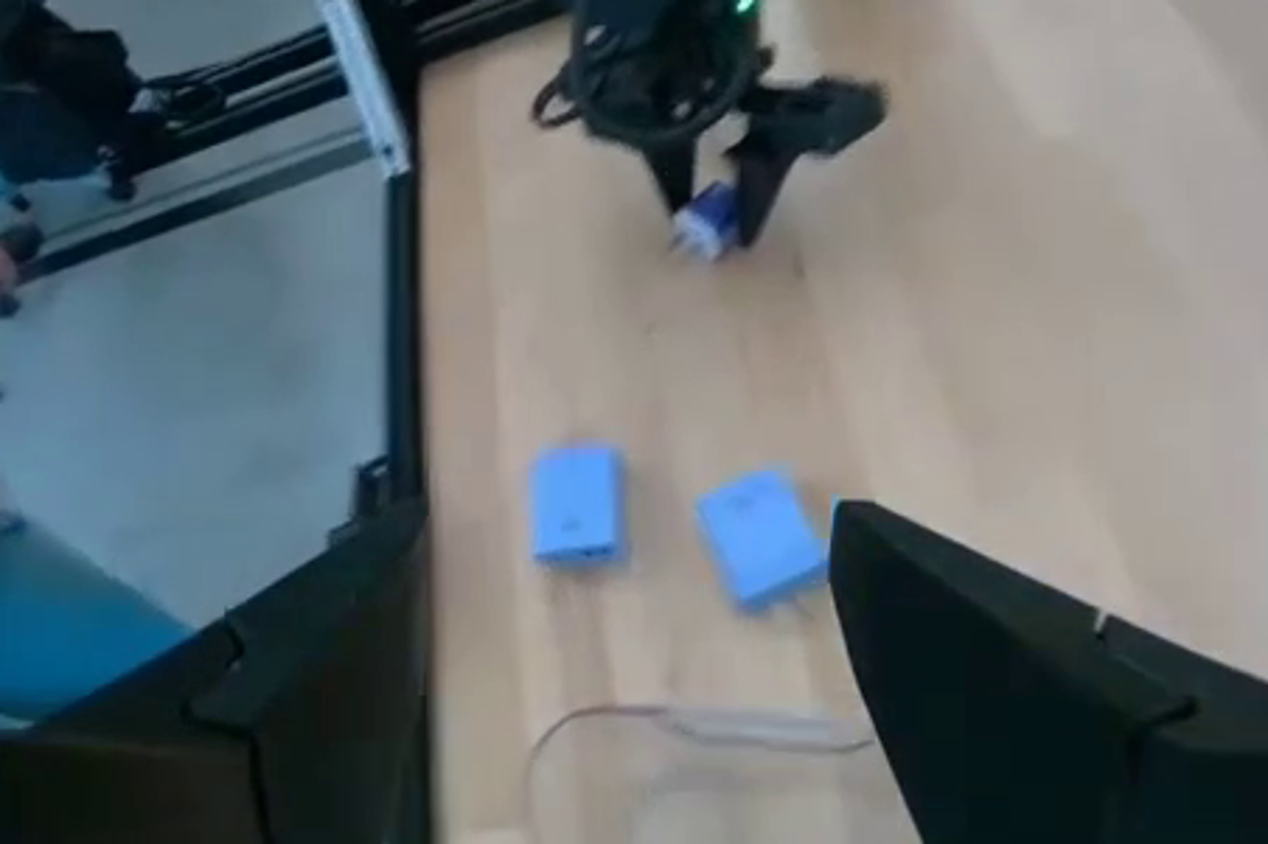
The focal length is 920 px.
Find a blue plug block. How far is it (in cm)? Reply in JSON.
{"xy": [576, 475], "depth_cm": 47.1}
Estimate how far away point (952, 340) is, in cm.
46.4
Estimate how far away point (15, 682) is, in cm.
74.2
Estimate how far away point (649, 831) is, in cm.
40.7
